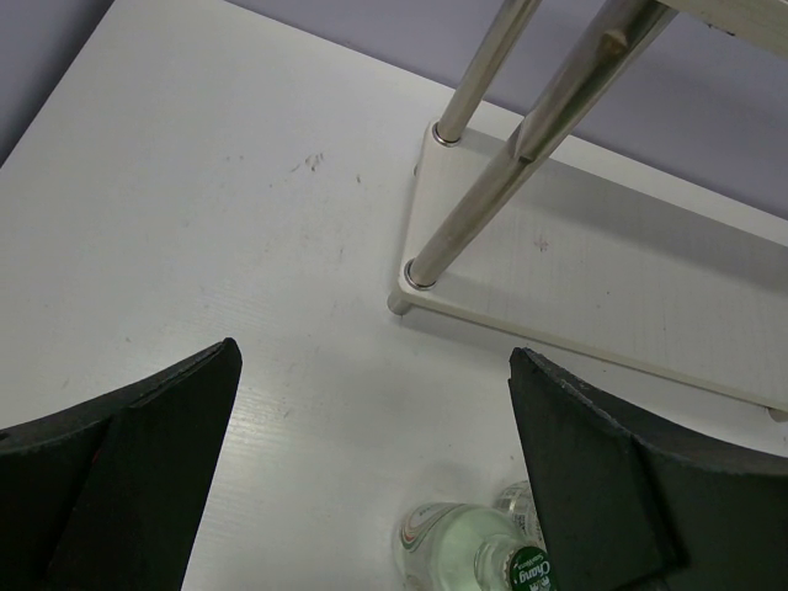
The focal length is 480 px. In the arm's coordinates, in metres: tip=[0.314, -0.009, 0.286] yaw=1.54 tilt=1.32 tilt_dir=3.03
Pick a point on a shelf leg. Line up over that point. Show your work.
Shelf leg: pixel (624, 25)
Where the gripper would land: (287, 453)
Offset right in the image ≈ 0.085 m
Offset up in the image ≈ 0.130 m
Image right, in the arm's axes = (cos(yaw), sin(yaw)) = (cos(1.54), sin(1.54)) = (0.031, 1.000)
Image up, in the arm's axes = (-sin(yaw), cos(yaw)) = (-1.000, 0.031)
Move = offset right × image right + offset up × image up = 0.085 × (0.031, 1.000) + 0.130 × (-1.000, 0.031) = (-0.127, 0.089) m
New position = tip + move = (0.314, -0.009) + (-0.127, 0.089) = (0.187, 0.080) m
Length of the move = √((-0.127)² + 0.089²) = 0.155 m
Lined up before moving (within 0.02 m)? 0.155 ≥ 0.02, so no
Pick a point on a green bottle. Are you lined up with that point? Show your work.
Green bottle: pixel (452, 547)
Where the gripper would land: (287, 453)
Offset right in the image ≈ 0.093 m
Offset up in the image ≈ -0.061 m
Image right, in the arm's axes = (cos(yaw), sin(yaw)) = (cos(1.54), sin(1.54)) = (0.031, 1.000)
Image up, in the arm's axes = (-sin(yaw), cos(yaw)) = (-1.000, 0.031)
Move = offset right × image right + offset up × image up = 0.093 × (0.031, 1.000) + (-0.061) × (-1.000, 0.031) = (0.064, 0.091) m
New position = tip + move = (0.314, -0.009) + (0.064, 0.091) = (0.378, 0.082) m
Length of the move = √(0.064² + 0.091²) = 0.111 m
Lined up (within 0.02 m)? 0.111 ≥ 0.02, so no
